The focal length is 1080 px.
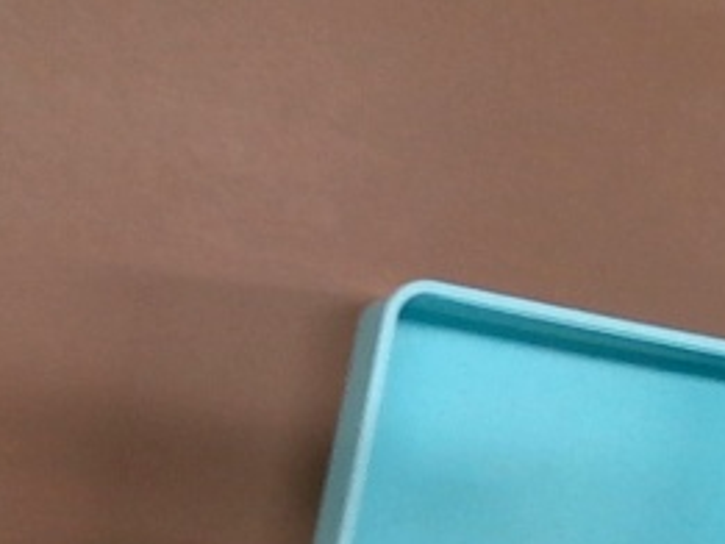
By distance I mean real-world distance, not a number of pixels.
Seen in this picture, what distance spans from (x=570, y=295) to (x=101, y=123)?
21.7cm

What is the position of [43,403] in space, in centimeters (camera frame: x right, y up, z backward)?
(-13.8, -5.6, -44.9)

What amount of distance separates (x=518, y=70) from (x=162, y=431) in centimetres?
21.8

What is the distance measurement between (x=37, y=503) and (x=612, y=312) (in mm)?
267

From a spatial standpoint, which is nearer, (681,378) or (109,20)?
(109,20)

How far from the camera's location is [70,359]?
0.451 meters

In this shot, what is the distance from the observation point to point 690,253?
497mm

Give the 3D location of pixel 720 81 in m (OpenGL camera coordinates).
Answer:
(0.154, 0.081, -0.497)

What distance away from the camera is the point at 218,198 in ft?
1.513

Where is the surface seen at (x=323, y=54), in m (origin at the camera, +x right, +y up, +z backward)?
(-0.018, 0.091, -0.468)

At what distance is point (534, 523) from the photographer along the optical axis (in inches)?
19.09

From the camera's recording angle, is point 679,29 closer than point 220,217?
No

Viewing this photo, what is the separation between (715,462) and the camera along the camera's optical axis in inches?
19.60

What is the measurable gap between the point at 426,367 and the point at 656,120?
0.147 m

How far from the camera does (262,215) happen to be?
0.464 m

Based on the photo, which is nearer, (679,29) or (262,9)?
(262,9)

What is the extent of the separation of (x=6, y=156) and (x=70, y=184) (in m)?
0.029

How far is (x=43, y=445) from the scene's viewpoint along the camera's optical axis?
44.9 cm

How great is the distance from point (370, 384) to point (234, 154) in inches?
5.34

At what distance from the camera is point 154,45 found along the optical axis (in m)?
0.456

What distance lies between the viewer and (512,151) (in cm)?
48.2
